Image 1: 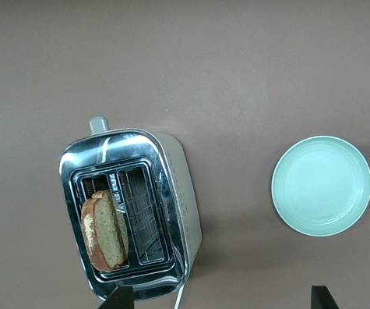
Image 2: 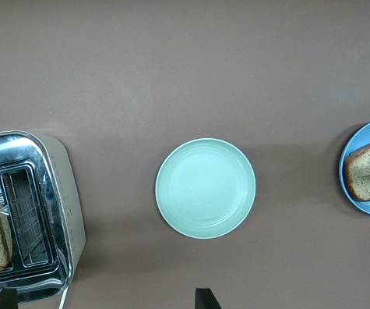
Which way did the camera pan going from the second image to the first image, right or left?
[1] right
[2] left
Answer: [2] left
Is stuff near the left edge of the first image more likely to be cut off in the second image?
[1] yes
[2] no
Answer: [1] yes
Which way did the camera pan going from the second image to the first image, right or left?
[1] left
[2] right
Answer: [1] left
